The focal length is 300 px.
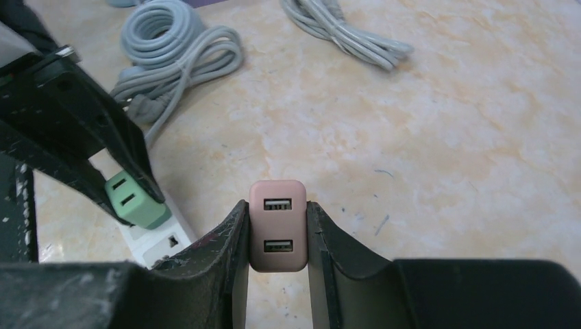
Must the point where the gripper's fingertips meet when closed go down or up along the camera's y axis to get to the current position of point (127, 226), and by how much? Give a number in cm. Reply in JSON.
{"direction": "down", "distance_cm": 3.6}

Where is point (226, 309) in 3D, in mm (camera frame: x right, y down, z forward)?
(-16, 36, 75)

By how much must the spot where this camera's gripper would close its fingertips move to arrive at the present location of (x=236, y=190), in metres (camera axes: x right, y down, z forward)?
(-0.053, 0.004, 0.165)

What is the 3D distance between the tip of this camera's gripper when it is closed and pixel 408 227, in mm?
180

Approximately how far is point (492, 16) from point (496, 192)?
0.246 meters

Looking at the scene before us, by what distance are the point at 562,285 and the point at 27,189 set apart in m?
0.453

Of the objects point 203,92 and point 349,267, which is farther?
point 203,92

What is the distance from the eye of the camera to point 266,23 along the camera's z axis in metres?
0.412

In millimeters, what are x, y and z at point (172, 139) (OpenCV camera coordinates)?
(-139, -32, 348)

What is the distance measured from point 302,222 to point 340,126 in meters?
0.222

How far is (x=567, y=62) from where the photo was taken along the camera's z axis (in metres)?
0.341

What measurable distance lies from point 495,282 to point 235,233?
0.081 m

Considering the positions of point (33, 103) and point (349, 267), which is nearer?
point (349, 267)

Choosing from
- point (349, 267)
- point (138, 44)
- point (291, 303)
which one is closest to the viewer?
point (349, 267)

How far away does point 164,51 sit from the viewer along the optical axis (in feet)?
1.195

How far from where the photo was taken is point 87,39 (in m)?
0.437

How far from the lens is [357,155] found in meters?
0.317

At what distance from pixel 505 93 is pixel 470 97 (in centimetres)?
4.0

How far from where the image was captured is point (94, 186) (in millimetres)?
230

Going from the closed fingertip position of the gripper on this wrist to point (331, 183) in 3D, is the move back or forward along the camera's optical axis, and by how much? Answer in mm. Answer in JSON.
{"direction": "forward", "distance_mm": 158}

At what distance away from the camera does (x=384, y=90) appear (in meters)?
0.348

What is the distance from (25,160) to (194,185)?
0.474ft

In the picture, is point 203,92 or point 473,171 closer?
point 473,171

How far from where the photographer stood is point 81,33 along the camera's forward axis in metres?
0.443

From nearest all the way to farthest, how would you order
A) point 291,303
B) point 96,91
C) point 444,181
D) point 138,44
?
point 96,91 < point 291,303 < point 444,181 < point 138,44

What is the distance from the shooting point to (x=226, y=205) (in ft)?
1.010

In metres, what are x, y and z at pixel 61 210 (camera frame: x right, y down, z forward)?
(-0.254, 0.048, 0.324)
